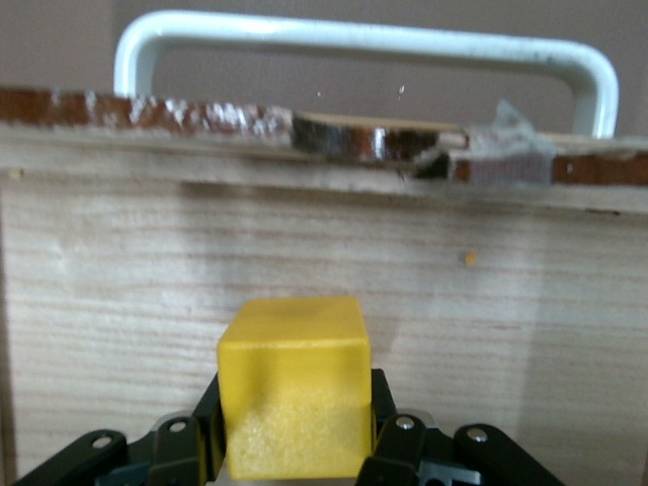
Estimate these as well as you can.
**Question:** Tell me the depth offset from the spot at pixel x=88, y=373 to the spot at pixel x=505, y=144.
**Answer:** -3in

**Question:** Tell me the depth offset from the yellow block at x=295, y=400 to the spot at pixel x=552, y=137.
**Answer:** -1in

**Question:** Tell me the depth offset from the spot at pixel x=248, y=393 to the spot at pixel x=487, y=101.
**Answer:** 5in

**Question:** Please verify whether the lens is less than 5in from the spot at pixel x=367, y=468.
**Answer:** Yes

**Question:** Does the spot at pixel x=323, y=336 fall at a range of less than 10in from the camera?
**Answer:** Yes

